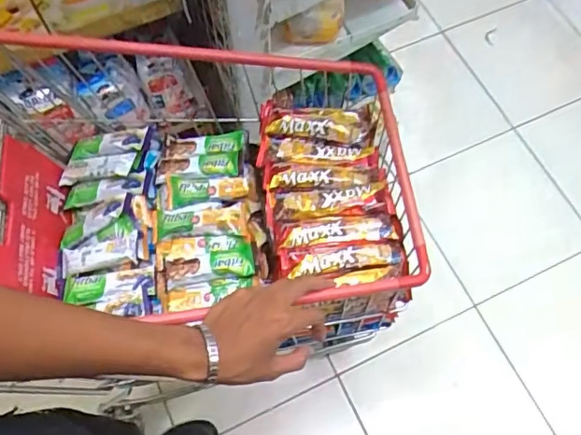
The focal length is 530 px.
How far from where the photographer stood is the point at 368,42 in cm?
103.8

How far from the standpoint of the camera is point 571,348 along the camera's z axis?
137.4cm

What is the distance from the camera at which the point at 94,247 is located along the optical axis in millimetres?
726

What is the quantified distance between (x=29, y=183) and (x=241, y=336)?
0.413 m

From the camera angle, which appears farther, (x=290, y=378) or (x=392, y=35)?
(x=392, y=35)

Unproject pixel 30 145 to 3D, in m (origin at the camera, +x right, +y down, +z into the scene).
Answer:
(-0.384, -0.107, 0.779)

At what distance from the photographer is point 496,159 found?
5.104 ft

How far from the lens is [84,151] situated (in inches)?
31.55

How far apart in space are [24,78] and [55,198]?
0.974 ft

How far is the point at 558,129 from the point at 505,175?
216 millimetres

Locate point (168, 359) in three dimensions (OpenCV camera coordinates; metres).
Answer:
(-0.107, 0.125, 0.462)

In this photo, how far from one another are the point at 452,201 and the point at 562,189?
12.60 inches

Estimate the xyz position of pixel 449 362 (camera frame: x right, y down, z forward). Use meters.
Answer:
(0.409, 0.373, 1.357)

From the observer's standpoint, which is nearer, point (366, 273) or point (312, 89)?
point (366, 273)

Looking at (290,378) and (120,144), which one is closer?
(120,144)

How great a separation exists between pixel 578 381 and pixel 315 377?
69.4cm

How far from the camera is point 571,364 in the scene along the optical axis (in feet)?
4.483

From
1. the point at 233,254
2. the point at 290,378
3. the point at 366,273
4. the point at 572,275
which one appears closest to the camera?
the point at 366,273

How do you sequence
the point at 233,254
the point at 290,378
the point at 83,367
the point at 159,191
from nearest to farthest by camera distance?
the point at 83,367 → the point at 233,254 → the point at 159,191 → the point at 290,378

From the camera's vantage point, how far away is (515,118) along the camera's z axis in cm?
187.2

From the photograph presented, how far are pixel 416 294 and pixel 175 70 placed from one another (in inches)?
30.92

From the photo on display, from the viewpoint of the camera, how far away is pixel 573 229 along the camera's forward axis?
4.744 ft

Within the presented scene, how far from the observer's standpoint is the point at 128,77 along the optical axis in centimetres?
102.9
